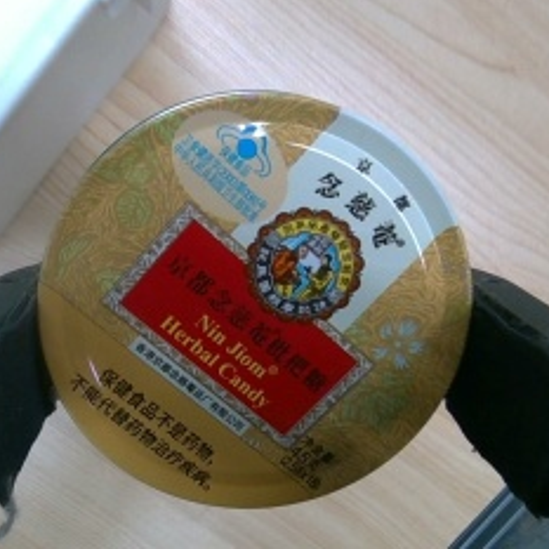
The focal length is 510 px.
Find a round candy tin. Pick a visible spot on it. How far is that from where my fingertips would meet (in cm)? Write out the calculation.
Where the fingertips would meet: pixel (242, 295), depth ≈ 11.2 cm
Round candy tin: pixel (255, 274), depth ≈ 7.8 cm
Ahead = object depth − fingertip depth = 7.8 − 11.2 = -3.4 cm
Right of the fingertips ≈ -0.1 cm
Down from the fingertips ≈ -0.5 cm
Straight-line distance = √(ahead² + right² + down²) = √((-3.4)² + (-0.1)² + (-0.5)²) = 3.4 cm
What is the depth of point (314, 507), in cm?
26.9
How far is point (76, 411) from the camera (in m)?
0.083
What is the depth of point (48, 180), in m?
0.231
